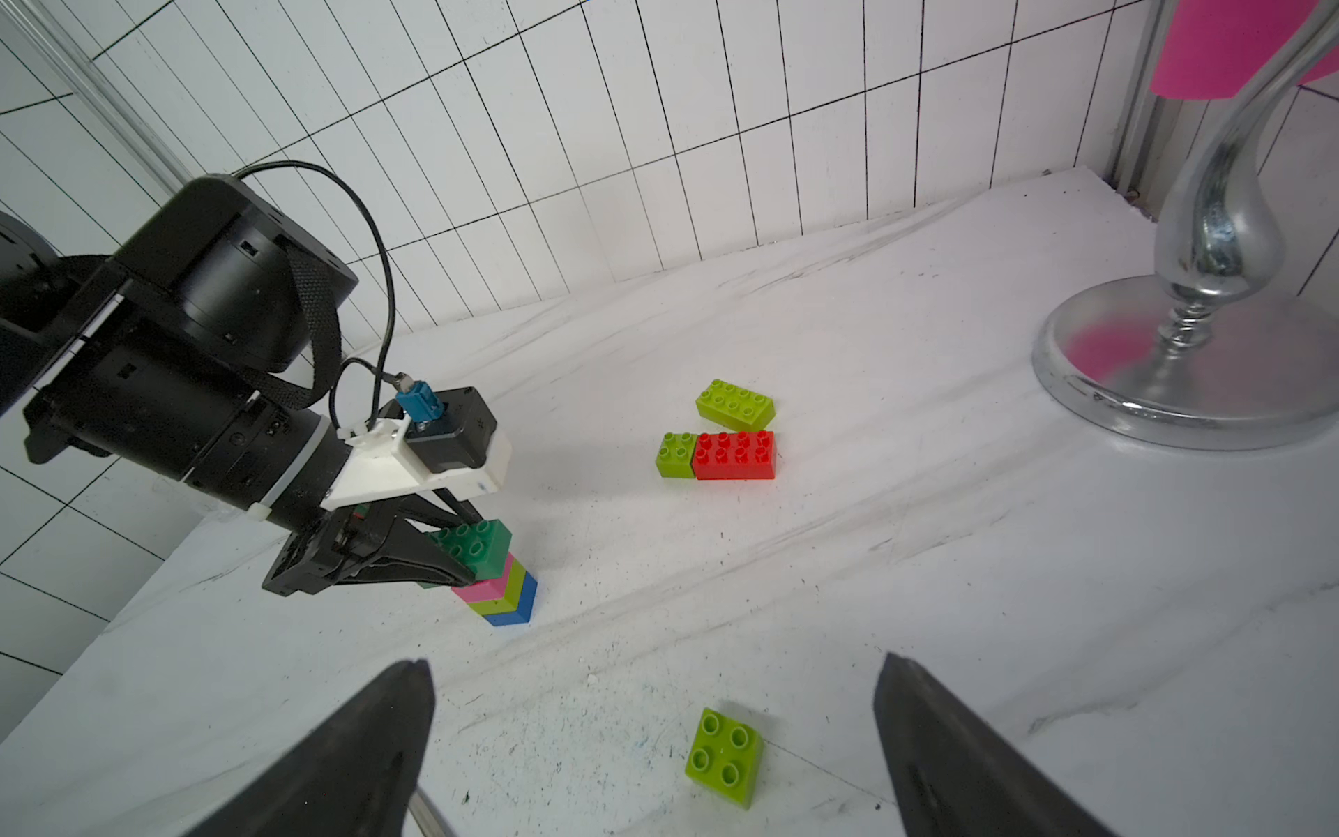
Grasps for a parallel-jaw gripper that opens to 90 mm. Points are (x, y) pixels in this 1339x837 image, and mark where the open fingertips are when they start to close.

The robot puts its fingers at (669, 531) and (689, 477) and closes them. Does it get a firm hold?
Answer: No

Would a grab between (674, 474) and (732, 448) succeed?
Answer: No

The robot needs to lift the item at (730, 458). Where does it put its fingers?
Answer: [[703, 430], [723, 497]]

